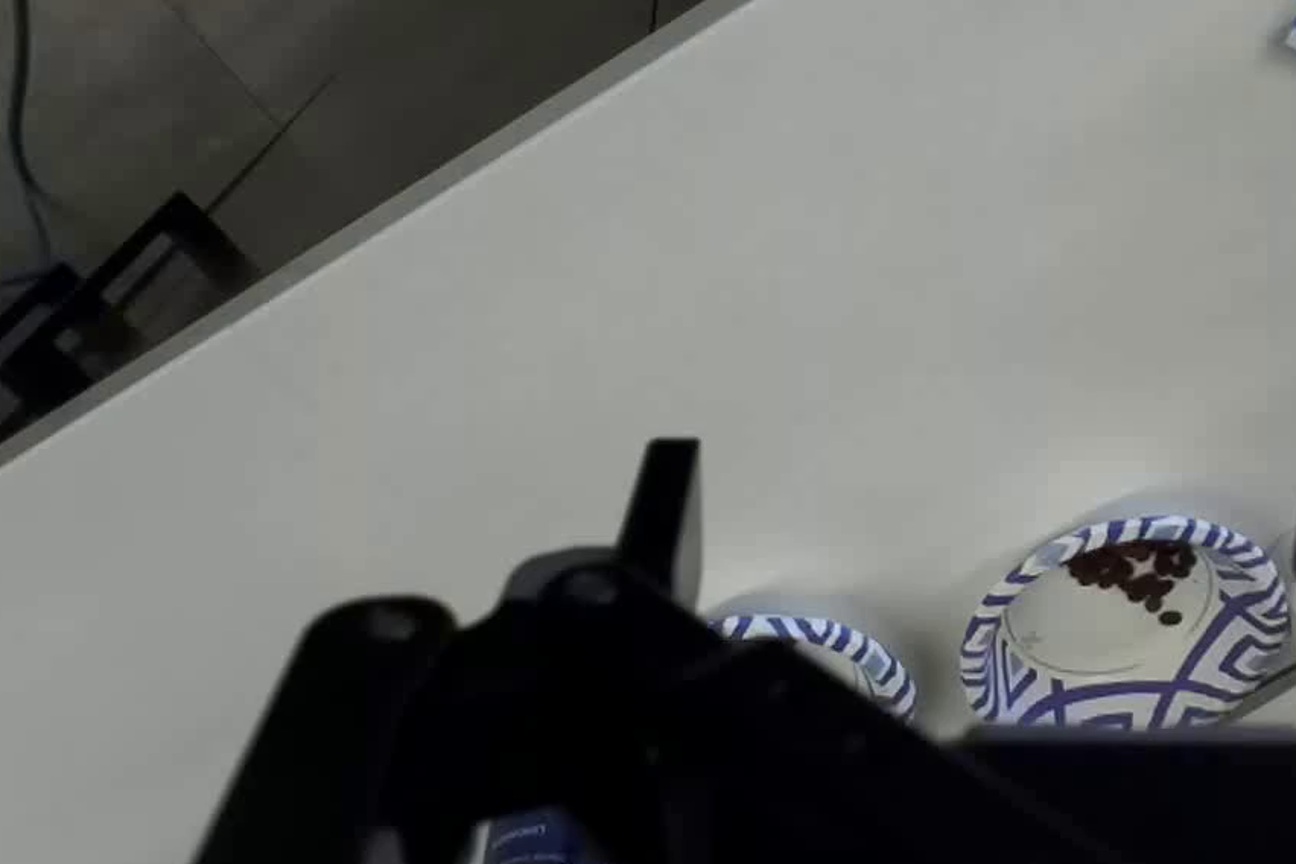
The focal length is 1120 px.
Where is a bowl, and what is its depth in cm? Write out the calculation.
Location: (1117, 644)
Edge pixels: (968, 622), (1289, 622)
Apparent size = 1289 − 968 = 321 px
Actual size ≈ 14.7 cm
Depth = focal length × actual size ÷ apparent size = 1120 × 14.7 ÷ 321 = 51.3 cm
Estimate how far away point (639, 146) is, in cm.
41.1
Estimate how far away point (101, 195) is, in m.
1.309
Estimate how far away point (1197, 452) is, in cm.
49.7
